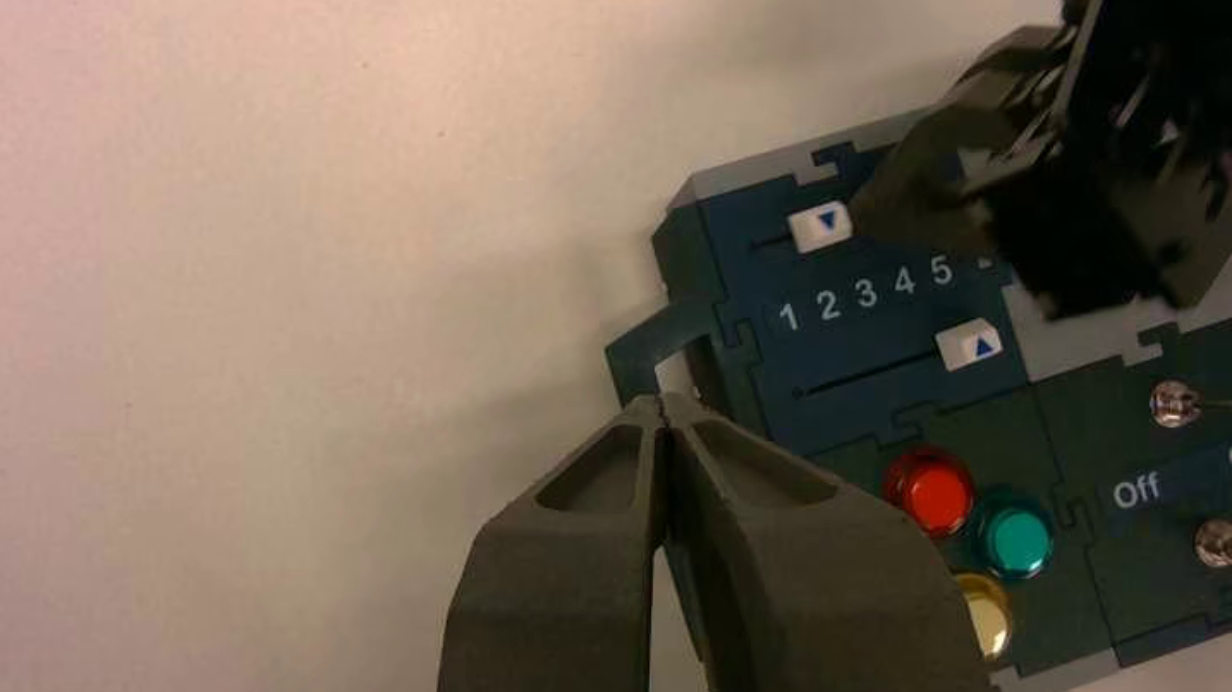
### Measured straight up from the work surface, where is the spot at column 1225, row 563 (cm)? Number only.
8.7

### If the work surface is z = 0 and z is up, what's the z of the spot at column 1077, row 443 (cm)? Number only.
8.6

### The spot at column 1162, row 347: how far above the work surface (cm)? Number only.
8.5

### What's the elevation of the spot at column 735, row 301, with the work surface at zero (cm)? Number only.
8.7

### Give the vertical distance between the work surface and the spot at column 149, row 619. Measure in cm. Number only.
0.0

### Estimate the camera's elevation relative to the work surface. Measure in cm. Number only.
35.4

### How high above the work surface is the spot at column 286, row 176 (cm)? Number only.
0.0

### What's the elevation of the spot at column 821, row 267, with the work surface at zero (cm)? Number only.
8.7

